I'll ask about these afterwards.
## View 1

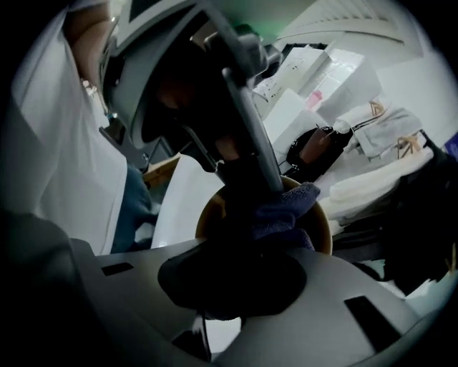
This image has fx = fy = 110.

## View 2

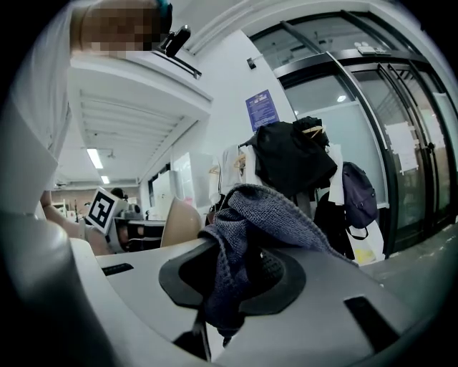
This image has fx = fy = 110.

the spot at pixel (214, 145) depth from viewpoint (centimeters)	141.6
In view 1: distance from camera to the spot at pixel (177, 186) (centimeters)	31.8
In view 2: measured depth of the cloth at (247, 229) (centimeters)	9.2
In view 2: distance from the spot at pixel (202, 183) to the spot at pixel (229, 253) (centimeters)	121.9
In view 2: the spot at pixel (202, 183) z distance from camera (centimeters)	124.7
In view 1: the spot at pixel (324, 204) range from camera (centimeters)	50.7
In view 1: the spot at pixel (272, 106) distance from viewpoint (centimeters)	113.1
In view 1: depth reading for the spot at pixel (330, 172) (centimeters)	77.8
